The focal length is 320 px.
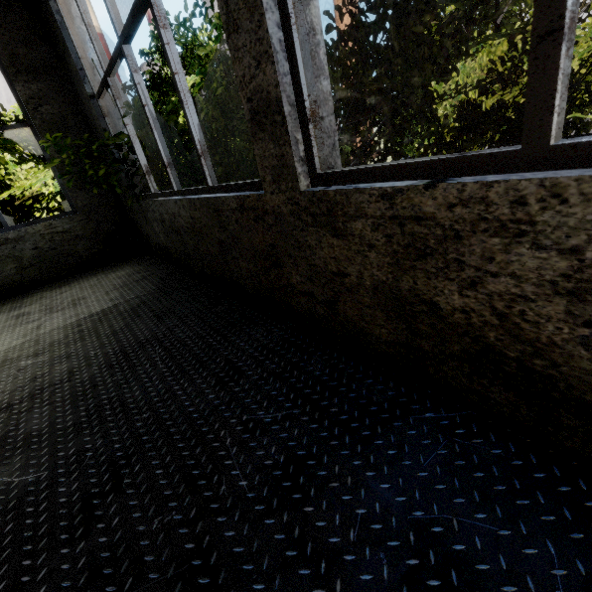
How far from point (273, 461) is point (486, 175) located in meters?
1.28

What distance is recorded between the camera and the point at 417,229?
1162 mm

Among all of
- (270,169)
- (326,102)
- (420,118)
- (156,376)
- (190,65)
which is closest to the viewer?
(326,102)

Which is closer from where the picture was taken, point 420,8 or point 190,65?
point 420,8

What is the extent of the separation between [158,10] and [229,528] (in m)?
2.97

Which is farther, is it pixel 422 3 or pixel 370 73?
pixel 370 73

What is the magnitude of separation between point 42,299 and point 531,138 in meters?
5.47

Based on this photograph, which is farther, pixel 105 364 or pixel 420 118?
pixel 420 118

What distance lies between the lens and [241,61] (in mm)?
1530

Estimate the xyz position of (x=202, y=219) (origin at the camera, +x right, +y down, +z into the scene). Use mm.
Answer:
(-832, -679, 2815)

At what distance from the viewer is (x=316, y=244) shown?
1.67 metres

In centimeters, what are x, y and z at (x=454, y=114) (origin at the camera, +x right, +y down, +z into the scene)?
(307, -351, 629)

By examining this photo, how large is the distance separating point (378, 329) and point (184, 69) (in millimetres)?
17117

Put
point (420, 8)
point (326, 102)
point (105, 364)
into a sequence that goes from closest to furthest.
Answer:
point (326, 102), point (105, 364), point (420, 8)

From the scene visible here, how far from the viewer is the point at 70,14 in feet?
12.8

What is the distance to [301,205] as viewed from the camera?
5.35 feet

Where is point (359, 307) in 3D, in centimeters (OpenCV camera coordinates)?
(32, 6, 161)

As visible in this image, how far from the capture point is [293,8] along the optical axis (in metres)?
1.30

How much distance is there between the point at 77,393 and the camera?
6.74 ft

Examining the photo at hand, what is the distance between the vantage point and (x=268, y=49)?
4.48 ft

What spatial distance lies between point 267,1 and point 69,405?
2.37 m

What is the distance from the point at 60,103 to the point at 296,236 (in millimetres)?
5265

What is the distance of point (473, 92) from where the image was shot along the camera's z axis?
18.1 feet
